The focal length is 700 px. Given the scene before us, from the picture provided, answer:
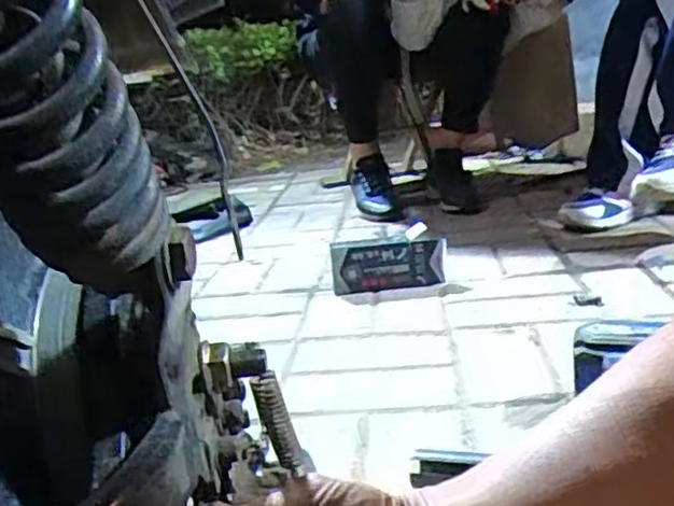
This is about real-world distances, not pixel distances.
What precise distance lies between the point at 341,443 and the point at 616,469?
42.2cm

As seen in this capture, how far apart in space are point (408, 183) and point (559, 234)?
577 mm

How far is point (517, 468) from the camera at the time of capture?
0.344 m

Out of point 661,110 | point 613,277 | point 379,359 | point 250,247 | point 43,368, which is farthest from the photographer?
point 250,247

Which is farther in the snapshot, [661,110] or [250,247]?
[250,247]

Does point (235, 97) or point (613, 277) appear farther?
point (235, 97)

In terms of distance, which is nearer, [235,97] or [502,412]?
[502,412]

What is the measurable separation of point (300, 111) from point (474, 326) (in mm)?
1940

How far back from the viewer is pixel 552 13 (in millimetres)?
1421

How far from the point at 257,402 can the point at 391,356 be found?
0.459 meters

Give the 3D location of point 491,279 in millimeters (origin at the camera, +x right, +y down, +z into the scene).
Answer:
(229, 39, 1041)

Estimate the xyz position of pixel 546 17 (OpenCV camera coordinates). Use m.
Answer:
(0.418, -0.470, 1.403)

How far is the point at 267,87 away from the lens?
2.540 meters

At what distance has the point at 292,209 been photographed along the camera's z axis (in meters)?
1.633

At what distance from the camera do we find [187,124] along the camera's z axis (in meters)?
2.408

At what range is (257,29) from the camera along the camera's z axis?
224.4 cm

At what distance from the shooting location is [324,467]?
2.308 feet

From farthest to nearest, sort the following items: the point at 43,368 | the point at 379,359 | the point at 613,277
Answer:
the point at 613,277, the point at 379,359, the point at 43,368

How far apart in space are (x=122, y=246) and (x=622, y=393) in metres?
0.240

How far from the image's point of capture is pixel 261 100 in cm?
257.0

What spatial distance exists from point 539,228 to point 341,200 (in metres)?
0.551

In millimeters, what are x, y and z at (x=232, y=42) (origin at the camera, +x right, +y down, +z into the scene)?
(-334, -669, 2233)

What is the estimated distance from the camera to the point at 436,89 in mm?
1691
